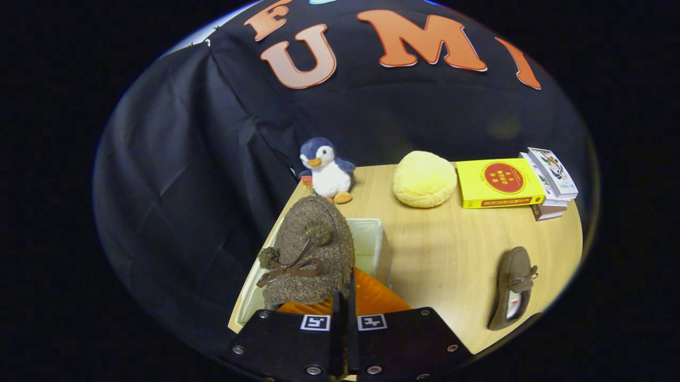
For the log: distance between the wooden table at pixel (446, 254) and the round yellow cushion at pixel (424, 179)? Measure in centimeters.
Around 20.6 centimeters, point to point.
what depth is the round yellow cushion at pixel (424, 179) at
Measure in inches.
Roughly 14.5 inches.
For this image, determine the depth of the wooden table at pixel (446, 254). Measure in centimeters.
The depth is 32.4 centimeters.
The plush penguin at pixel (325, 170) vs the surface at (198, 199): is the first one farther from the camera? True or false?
False.
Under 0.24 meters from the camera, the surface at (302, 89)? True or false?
False.
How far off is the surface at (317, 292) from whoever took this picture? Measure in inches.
Roughly 3.8 inches.
